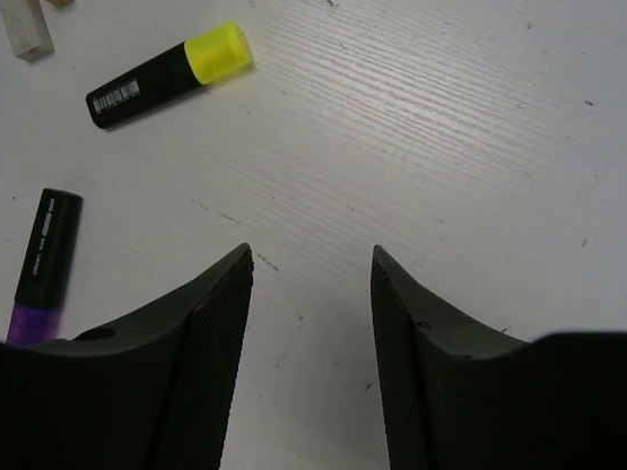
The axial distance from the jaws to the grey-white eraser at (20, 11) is 18.2 cm.
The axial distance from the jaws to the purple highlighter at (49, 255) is 6.4 cm.
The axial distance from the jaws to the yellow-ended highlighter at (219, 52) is 14.0 cm.
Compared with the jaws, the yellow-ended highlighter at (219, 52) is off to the left.
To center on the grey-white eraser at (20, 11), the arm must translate left.
